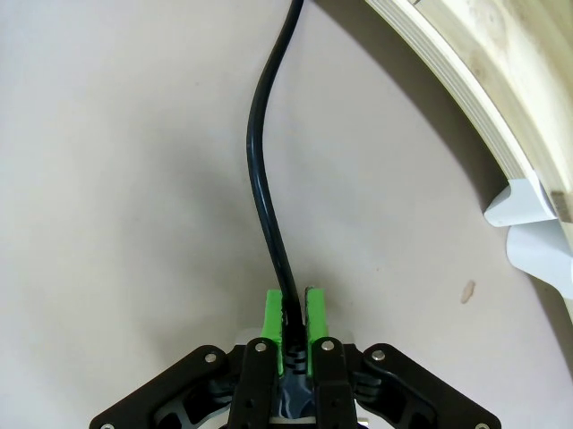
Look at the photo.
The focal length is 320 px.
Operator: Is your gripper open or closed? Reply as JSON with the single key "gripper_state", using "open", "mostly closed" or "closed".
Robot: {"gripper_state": "mostly closed"}
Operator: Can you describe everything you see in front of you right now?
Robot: A thick black cable runs from the top of the view down to my gripper, whose black arms end in bright green fingertips on either side of it. Beneath is a pale, mostly bare surface with a small brownish mark. At the upper right is a curved, light wooden piece with white plastic-looking parts attached to its edge.
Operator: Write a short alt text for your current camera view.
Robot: A robot gripper with green fingertips around a black cable above a pale surface.
Operator: how far away is the table @ <117, 179> from the point @ <483, 80>
Tell me briefly.
Robot: I'd say 18.0 cm.
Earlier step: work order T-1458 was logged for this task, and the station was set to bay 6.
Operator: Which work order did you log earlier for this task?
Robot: Work order T-1458
Operator: The table @ <117, 179> — depth? Tell me briefly.
Robot: I'd estimate 14.9 cm.
Operator: If I'm looking through this camera, how far away is the spot at <70, 240>? Tell me briefly.
Robot: 14.7 cm.
